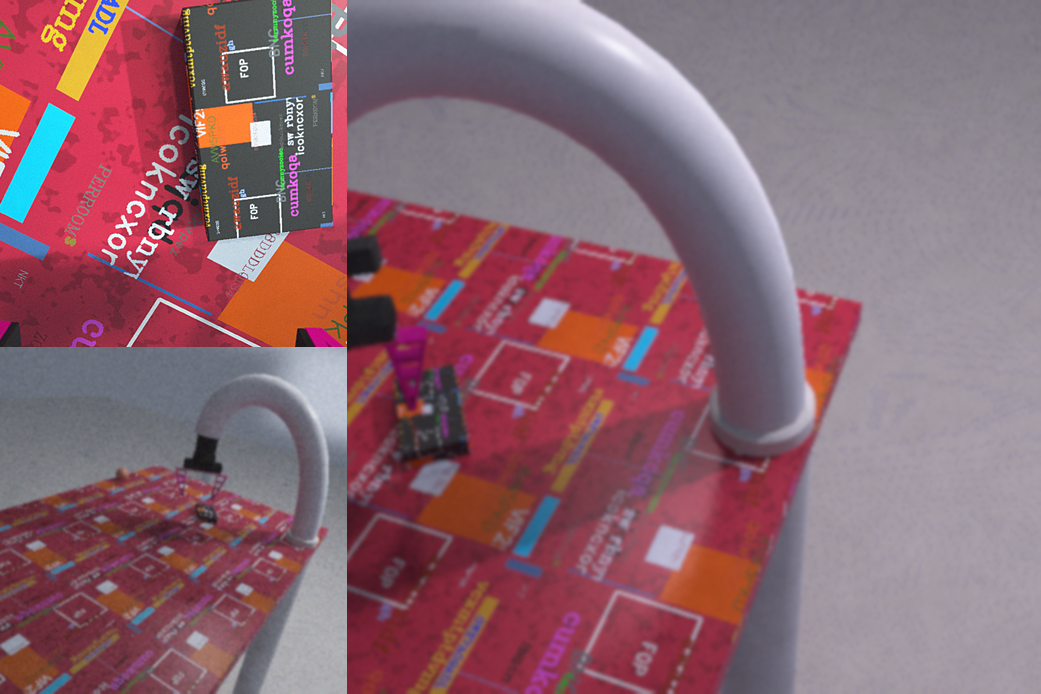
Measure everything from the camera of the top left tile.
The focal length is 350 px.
How far does the box seen at (261, 114) sit to either side of the jaws? (Unit: millimeters) Leave out the unit. Positive means left. Answer: -38
How far ahead of your fingertips is the box seen at (261, 114), counting only the way the gripper faces? (Unit: millimeters) Leave out the unit. Answer: 54
From the end effector's own viewpoint, up or down to point at the box seen at (261, 114)? Answer: up
